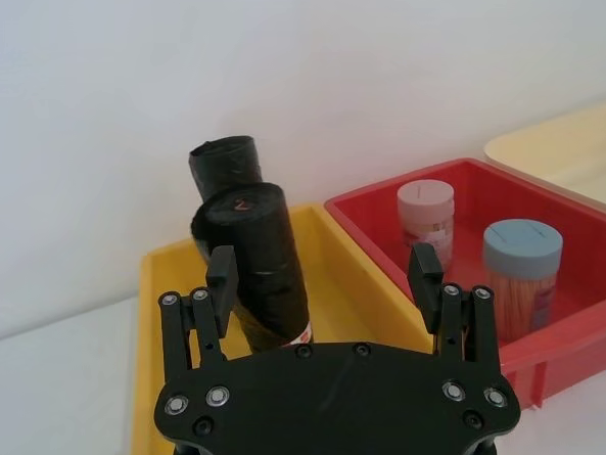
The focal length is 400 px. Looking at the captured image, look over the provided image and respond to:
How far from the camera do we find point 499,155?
0.479 meters

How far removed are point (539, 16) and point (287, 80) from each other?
344mm

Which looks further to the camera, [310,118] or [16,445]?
[310,118]

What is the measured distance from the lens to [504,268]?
288mm

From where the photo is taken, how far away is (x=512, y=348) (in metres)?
0.225

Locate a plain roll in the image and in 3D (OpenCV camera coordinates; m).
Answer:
[226, 166], at (-0.056, -0.045, 0.296)

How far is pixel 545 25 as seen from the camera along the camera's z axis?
498mm

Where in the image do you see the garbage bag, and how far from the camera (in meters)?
(262, 265), 0.216 meters

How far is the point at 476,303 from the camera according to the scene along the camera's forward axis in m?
0.146

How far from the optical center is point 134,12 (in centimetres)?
33.2

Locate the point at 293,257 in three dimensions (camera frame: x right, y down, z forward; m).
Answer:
(-0.005, 0.017, 0.232)

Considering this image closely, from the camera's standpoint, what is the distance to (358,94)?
435 millimetres

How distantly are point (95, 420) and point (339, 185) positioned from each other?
0.324 metres

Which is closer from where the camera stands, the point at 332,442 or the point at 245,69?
the point at 332,442

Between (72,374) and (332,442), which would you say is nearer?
(332,442)

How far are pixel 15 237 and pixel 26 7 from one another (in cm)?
21.0

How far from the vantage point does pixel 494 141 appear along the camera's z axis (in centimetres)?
49.0

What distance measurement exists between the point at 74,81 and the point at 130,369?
0.261 m

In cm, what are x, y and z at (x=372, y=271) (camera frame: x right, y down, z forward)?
(5.4, 3.4, 31.3)
